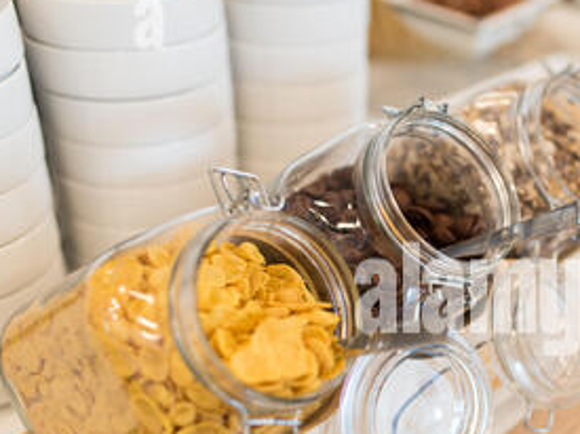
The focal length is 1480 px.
I'm trying to figure out if the spot at (140, 340) or the spot at (112, 140) is closer to the camera. Which?
=> The spot at (140, 340) is closer to the camera.
The spot at (112, 140) is how far from the white ceramic bowl seen at (129, 68) (cm)?
=> About 5.4 cm apart.
Estimate depth: the white ceramic bowl seen at (129, 68). Report lengths in cm.
=> 98.3 cm from the camera.
camera to the spot at (346, 430) distance pls
Report lengths in cm.
=> Somewhere near 90.7 cm.
If I'm looking through this camera, how far away is the spot at (268, 237) (cm)?
=> Depth: 91.2 cm.
Let me check the distance from the spot at (268, 237) to the spot at (140, 340). Report lengths in cm.
=> About 11.4 cm.
